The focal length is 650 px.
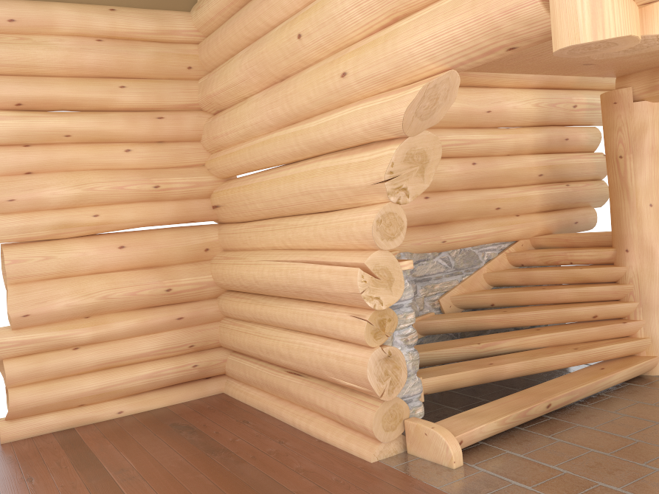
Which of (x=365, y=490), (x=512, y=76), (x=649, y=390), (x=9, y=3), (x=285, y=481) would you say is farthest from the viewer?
(x=512, y=76)

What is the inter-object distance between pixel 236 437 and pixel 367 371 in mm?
1737

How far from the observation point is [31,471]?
5.63m

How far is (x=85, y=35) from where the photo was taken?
272 inches

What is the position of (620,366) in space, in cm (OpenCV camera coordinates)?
(282, 116, 632)

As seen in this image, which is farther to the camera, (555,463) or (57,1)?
(57,1)

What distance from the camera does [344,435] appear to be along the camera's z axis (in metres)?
5.42

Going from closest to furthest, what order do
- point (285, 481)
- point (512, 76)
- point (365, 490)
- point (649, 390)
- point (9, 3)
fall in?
point (365, 490), point (285, 481), point (649, 390), point (9, 3), point (512, 76)

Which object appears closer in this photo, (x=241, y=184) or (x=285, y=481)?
(x=285, y=481)

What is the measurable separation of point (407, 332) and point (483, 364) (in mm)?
1064

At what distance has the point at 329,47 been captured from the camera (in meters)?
5.15

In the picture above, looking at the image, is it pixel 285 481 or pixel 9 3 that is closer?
pixel 285 481

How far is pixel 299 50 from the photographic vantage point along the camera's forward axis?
544 cm

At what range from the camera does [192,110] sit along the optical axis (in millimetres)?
7476

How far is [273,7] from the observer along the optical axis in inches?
230

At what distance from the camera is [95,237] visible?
23.2ft

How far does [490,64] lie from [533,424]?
9.97 feet

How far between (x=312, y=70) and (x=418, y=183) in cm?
131

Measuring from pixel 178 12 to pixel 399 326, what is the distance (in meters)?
4.56

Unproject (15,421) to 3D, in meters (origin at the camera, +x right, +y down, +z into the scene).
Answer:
(-3.16, 1.75, 6.61)

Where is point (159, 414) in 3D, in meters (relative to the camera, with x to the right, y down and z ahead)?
(-1.81, 1.79, 6.99)

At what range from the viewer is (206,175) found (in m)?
7.52

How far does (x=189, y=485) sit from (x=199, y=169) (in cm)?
375
